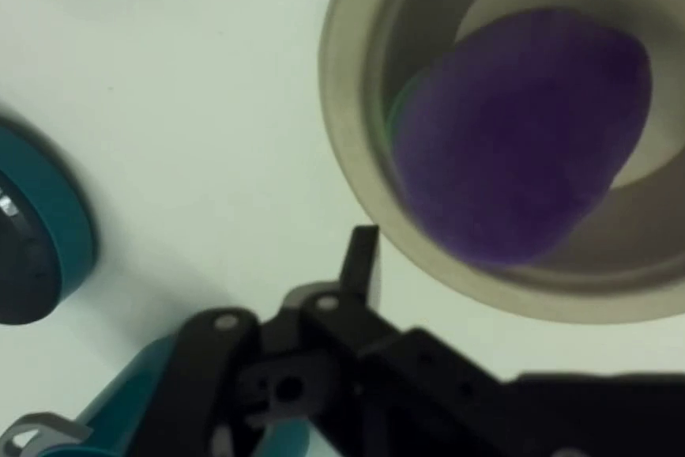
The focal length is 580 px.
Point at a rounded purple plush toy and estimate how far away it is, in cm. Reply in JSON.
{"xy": [517, 126], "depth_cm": 14.5}
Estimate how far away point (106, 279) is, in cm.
31.4
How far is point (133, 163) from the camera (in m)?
0.271
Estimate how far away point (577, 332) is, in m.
0.249
